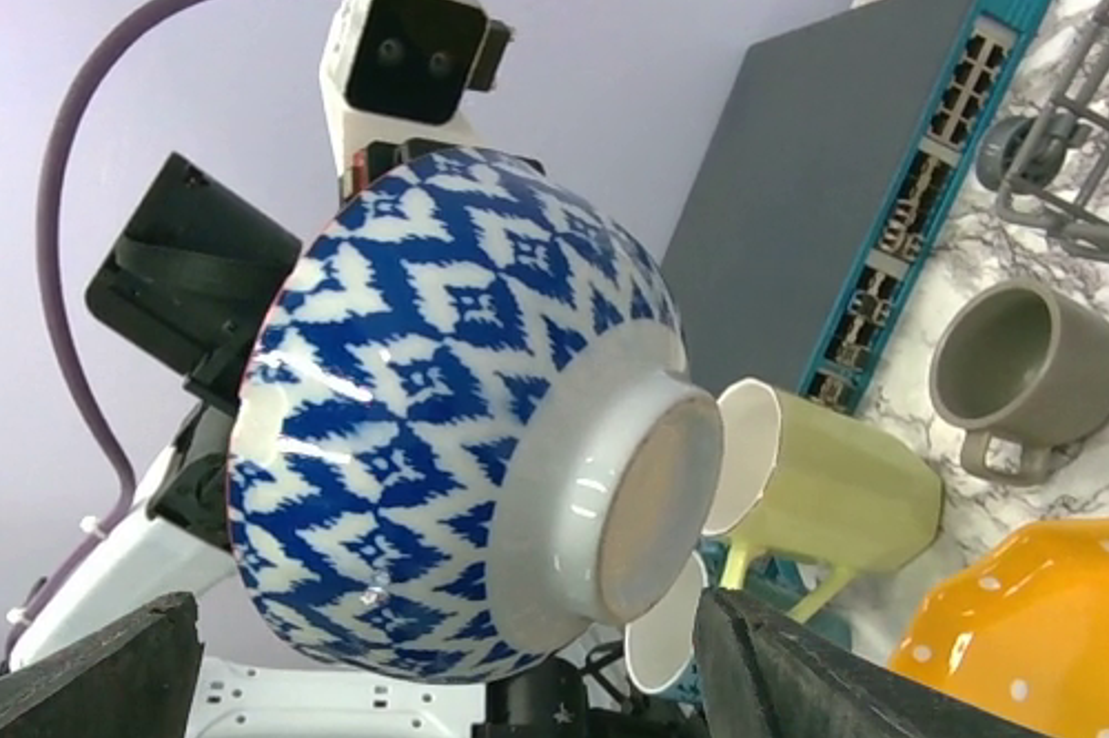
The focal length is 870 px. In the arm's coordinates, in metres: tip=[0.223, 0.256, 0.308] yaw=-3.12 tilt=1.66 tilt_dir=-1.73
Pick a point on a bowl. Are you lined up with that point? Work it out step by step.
Bowl: at (475, 457)
Going straight down, the gripper lands at: (451, 609)
Offset right in the image ≈ 0.025 m
Offset up in the image ≈ 0.009 m
Image right, in the arm's axes = (cos(yaw), sin(yaw)) = (cos(-3.12), sin(-3.12)) = (-1.000, -0.022)
Image up, in the arm's axes = (-sin(yaw), cos(yaw)) = (0.022, -1.000)
Move = offset right * image right + offset up * image up = 0.025 * (-1.000, -0.022) + 0.009 * (0.022, -1.000) = (-0.025, -0.010) m
Goal = tip + move = (0.223, 0.256) + (-0.025, -0.010) = (0.198, 0.246) m
Length of the move = sqrt((-0.025)^2 + (-0.010)^2) = 0.027 m
Lined up (within 0.02 m)? 0.027 >= 0.02, so no
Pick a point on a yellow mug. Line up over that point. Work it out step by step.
Yellow mug: at (817, 488)
Going straight down, the gripper lands at: (451, 609)
Offset right in the image ≈ -0.064 m, ignoring height (the point only appears right of the landing spot because of the viewpoint)
Offset up in the image ≈ 0.218 m
Image right, in the arm's axes = (cos(yaw), sin(yaw)) = (cos(-3.12), sin(-3.12)) = (-1.000, -0.022)
Image up, in the arm's axes = (-sin(yaw), cos(yaw)) = (0.022, -1.000)
Move = offset right * image right + offset up * image up = -0.064 * (-1.000, -0.022) + 0.218 * (0.022, -1.000) = (0.069, -0.217) m
Goal = tip + move = (0.223, 0.256) + (0.069, -0.217) = (0.292, 0.039) m
Length of the move = sqrt(0.069^2 + (-0.217)^2) = 0.228 m
Lined up already (within 0.02 m)? 0.228 >= 0.02, so no
